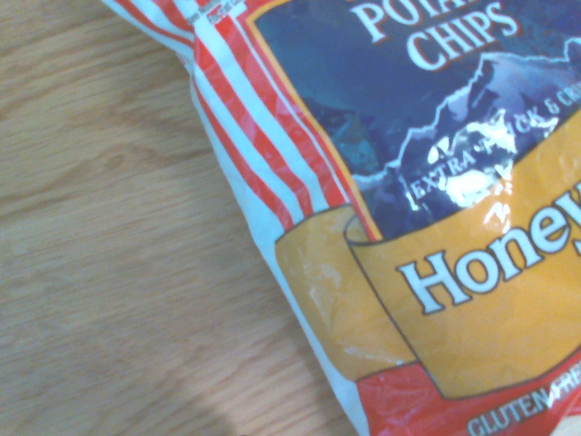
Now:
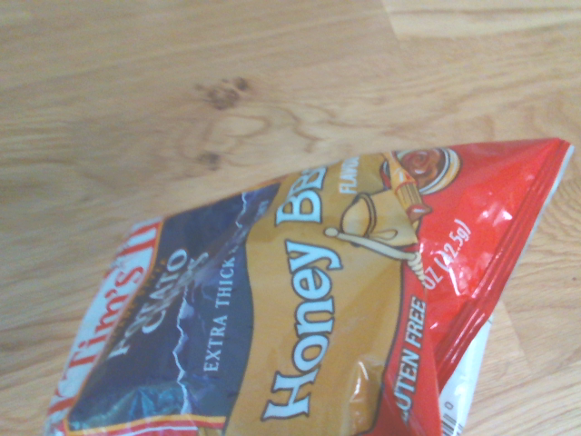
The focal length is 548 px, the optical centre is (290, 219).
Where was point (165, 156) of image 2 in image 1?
out of view
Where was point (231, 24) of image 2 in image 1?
out of view
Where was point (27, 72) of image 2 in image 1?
out of view
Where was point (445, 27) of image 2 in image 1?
out of view
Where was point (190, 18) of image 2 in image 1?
out of view
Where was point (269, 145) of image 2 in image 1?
out of view
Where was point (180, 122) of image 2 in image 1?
out of view
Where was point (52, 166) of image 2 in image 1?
out of view
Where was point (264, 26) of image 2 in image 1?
out of view
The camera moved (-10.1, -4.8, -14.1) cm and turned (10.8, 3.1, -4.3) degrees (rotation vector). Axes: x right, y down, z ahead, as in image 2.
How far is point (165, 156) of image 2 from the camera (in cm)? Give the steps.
In image 1: out of view, so can't triangulate
Estimated depth ≈ 28.7 cm
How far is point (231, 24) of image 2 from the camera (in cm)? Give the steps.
In image 1: out of view, so can't triangulate
Estimated depth ≈ 31.3 cm
